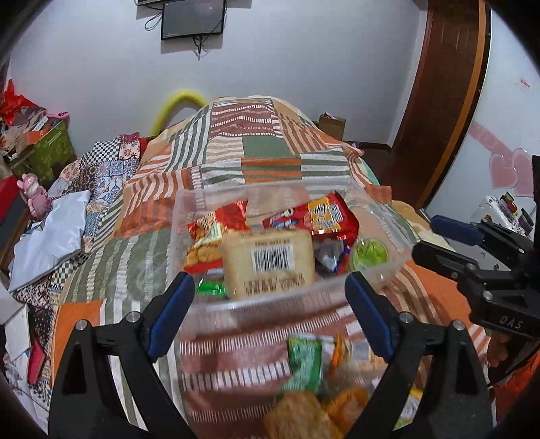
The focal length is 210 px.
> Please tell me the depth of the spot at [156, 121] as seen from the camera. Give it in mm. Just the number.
1210
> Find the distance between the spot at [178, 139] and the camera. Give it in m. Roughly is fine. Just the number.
0.49
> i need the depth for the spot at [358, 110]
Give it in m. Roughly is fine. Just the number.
1.67
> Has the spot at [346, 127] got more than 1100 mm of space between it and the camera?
yes
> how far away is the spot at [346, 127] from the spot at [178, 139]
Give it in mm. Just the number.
1757
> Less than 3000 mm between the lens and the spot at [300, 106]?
yes
